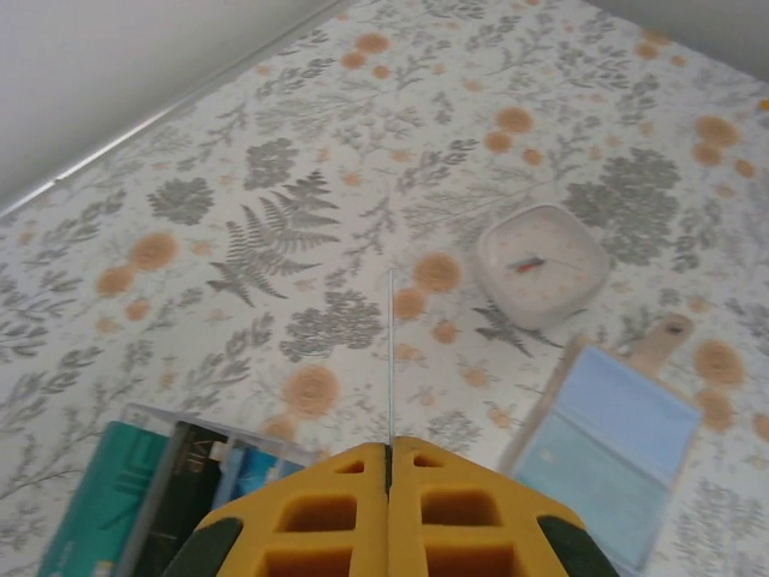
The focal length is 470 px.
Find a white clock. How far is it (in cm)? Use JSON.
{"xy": [543, 265], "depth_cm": 38.2}
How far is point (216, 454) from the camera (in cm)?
28.9
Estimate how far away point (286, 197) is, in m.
0.452
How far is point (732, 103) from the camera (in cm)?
53.2
